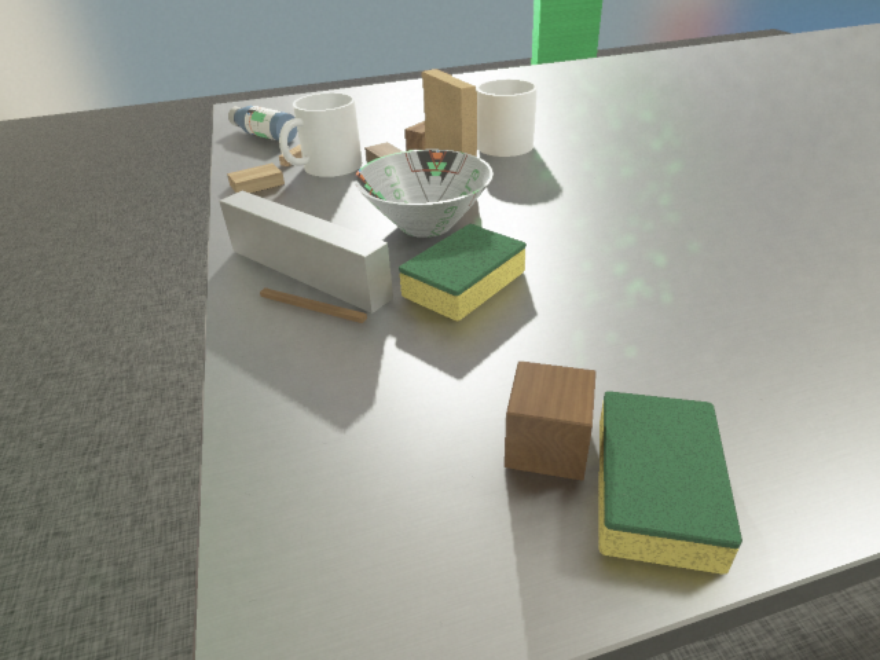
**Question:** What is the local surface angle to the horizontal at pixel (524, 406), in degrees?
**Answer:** 0 deg

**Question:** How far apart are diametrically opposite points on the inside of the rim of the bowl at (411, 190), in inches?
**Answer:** 5.7 inches

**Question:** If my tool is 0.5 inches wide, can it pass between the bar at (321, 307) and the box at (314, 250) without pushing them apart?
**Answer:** no

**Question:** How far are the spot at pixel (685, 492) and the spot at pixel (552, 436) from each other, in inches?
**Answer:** 3.2 inches

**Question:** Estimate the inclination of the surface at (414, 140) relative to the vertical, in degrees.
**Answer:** 0 deg

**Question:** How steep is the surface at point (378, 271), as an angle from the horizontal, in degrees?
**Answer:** 90 deg

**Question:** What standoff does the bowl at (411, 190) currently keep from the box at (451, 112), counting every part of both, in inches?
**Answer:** 0.7 inches

